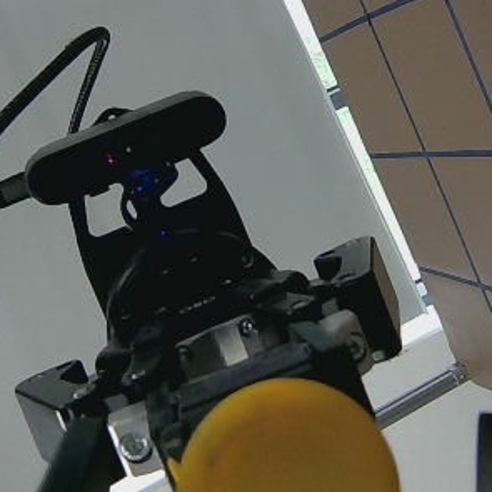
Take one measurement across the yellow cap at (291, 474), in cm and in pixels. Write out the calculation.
Physical size ~ 3.8 cm
Edge pixels: (172, 474), (396, 474)
Size in pixels = 396 - 172 = 224 px
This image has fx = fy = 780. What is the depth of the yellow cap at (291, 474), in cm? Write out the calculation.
Distance from the camera = focal length * physical size / size in pixels = 780 * 3.8 / 224 = 13.2 cm
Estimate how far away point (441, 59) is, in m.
1.08
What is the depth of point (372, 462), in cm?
13.0
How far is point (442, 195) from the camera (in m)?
1.27
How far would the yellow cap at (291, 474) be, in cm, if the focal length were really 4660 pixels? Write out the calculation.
Distance from the camera = focal length * physical size / size in pixels = 4660 * 3.8 / 224 = 79.1 cm
